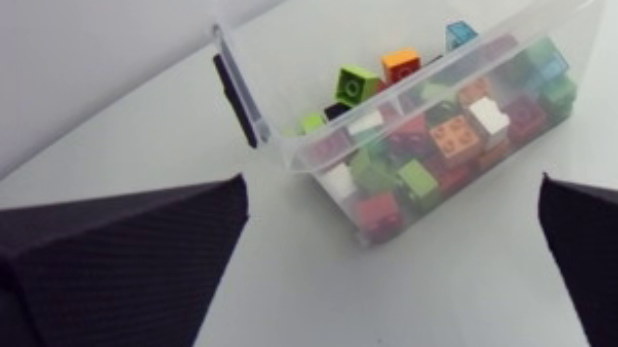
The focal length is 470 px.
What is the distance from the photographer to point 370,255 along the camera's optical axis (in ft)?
1.247

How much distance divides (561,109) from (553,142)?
31mm

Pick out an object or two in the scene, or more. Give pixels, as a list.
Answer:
- clear container [284, 44]

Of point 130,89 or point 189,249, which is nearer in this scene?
point 189,249

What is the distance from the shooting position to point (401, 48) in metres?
0.430

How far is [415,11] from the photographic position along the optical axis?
1.339ft

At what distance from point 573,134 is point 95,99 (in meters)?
0.607

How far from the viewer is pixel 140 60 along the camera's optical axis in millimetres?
612

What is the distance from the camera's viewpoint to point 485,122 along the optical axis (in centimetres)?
31.0

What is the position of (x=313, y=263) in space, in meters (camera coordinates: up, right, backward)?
(-0.077, 0.002, -0.393)

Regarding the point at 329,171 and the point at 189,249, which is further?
the point at 329,171

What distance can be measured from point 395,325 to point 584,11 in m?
0.269

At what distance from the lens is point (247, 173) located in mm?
474

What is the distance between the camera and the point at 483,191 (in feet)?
1.230

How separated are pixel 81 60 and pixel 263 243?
37.3 centimetres

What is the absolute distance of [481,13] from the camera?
0.433 meters

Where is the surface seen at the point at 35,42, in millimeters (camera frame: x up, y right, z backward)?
(147, -369, -525)
